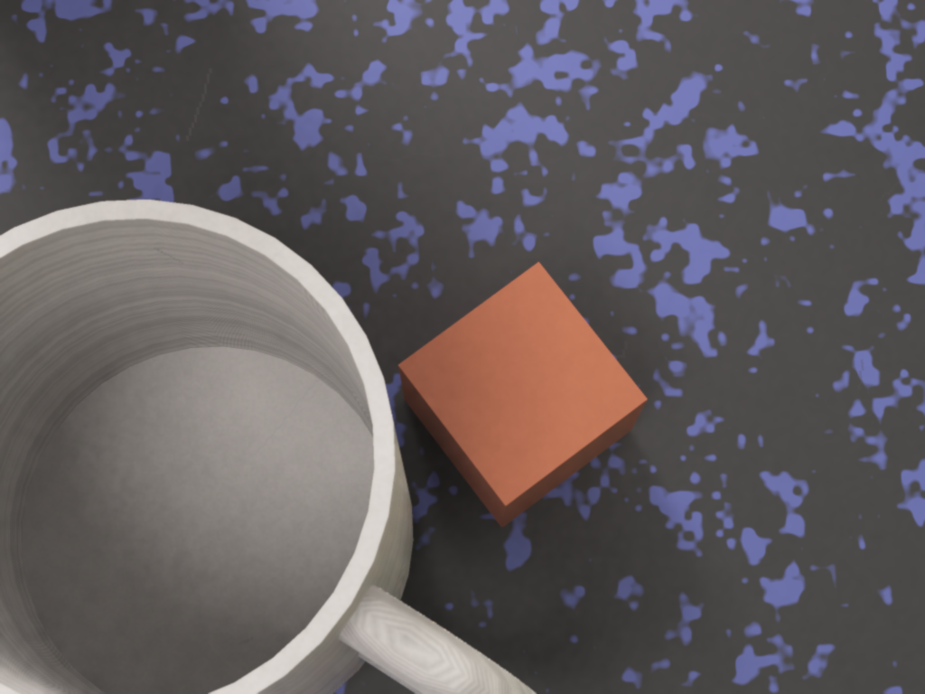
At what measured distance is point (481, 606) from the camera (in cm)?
34.5

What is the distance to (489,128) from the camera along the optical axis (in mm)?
367

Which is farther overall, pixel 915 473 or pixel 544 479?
pixel 915 473

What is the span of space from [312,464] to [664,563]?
7.2cm

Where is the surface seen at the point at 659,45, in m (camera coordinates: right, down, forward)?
(0.041, -0.063, 0.371)

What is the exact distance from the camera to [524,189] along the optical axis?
0.364 meters

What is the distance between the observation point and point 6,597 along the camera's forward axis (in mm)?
321

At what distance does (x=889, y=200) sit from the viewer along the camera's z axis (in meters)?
0.364

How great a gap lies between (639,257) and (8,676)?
15.5 cm

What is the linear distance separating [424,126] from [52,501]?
0.350ft

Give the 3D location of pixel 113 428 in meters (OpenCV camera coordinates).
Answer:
(-0.069, 0.016, 0.349)

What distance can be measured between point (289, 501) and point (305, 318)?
0.063 meters

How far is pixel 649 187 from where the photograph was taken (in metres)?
0.364

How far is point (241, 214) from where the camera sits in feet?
1.192

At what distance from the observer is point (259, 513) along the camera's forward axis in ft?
1.133

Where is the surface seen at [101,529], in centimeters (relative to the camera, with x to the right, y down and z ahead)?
(-7.0, 3.6, 34.5)

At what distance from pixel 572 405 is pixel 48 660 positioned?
0.346ft

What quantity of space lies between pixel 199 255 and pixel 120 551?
84 millimetres

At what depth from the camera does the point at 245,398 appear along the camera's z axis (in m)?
0.351

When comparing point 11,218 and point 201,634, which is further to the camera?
point 11,218

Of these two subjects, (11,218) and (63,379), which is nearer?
(63,379)
